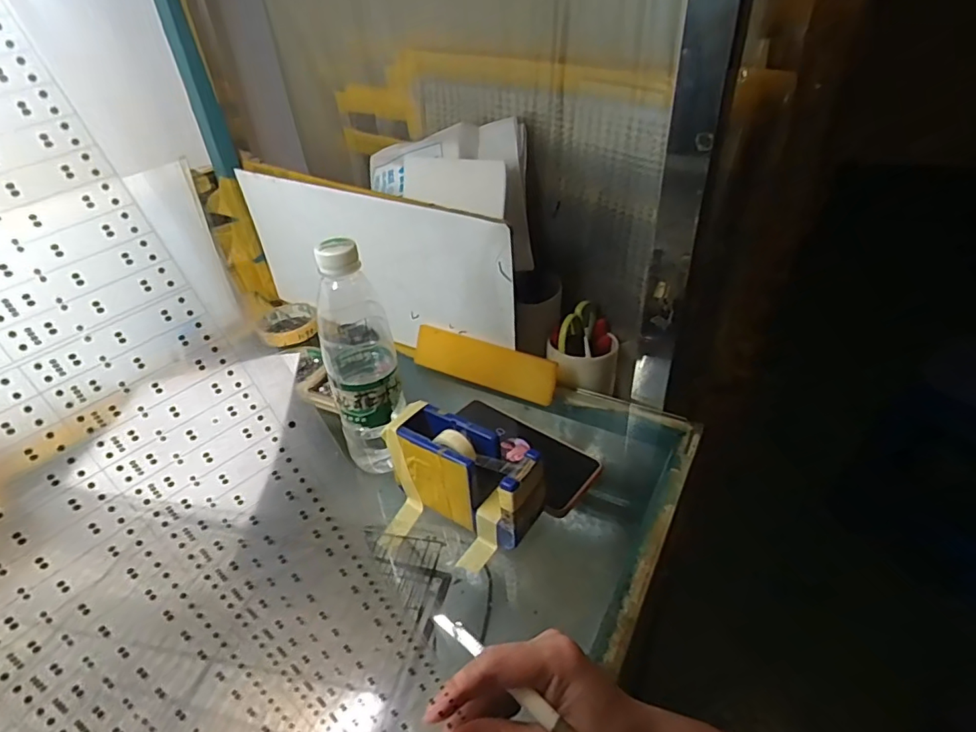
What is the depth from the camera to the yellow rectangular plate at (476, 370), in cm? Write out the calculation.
Edge pixels: (416, 345), (555, 385)
Actual size across the line of sight ≈ 17.3 cm
Apparent size = √((555 − 416)² + (385 − 345)²) = 145 px
Focal length ≈ 520 px
Distance from the camera = focal length × actual size / apparent size = 520 × 17.3 / 145 = 62.0 cm
